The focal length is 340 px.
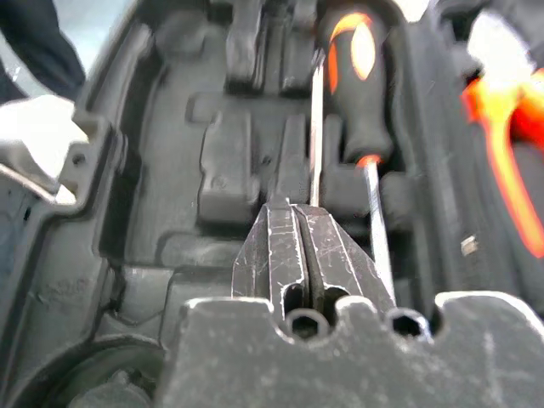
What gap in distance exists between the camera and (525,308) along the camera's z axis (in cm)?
5.3

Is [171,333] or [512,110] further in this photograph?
[512,110]

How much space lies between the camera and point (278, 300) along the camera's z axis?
6.0 cm

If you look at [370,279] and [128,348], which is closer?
[370,279]

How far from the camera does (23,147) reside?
285 mm

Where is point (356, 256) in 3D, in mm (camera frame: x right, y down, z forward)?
(18, 12, 71)

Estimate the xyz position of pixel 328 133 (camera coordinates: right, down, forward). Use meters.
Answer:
(0.024, -0.027, 0.137)

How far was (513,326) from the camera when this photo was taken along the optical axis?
0.049 meters

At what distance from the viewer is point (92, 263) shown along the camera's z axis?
111 millimetres

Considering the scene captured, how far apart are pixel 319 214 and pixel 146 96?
11.7cm

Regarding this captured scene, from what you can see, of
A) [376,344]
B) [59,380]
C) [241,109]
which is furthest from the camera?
[241,109]

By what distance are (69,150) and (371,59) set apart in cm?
13.2

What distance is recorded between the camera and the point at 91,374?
103 millimetres

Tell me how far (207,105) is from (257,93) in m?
0.025

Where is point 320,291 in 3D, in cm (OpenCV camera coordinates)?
(0.9, 1.7, 6.3)

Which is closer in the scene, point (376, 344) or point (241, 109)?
point (376, 344)

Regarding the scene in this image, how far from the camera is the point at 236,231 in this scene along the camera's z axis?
127 mm

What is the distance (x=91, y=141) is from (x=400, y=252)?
123 mm

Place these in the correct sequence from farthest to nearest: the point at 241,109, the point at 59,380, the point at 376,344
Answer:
the point at 241,109, the point at 59,380, the point at 376,344

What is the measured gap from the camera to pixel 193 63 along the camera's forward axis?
0.177 m

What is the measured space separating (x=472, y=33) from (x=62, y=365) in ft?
0.716

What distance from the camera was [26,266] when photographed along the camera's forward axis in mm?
106

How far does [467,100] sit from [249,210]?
0.105 metres
